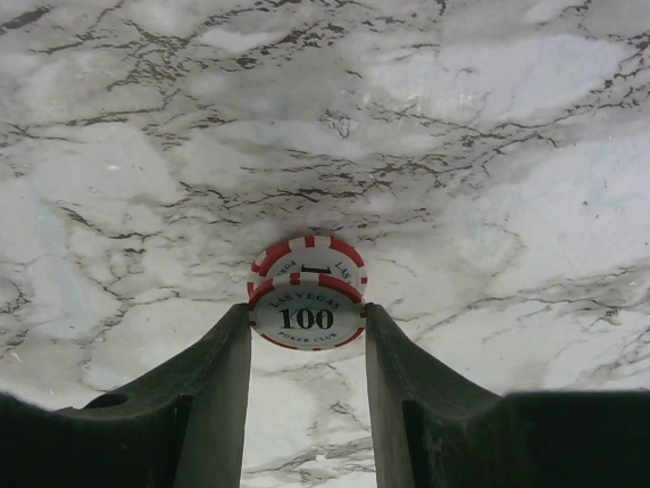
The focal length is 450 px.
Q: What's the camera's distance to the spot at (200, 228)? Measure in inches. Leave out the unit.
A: 6.1
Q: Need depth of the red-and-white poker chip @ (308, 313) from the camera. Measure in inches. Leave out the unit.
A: 5.7
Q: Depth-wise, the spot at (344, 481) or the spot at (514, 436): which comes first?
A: spot at (514, 436)
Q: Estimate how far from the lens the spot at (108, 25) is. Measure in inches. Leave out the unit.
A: 4.5
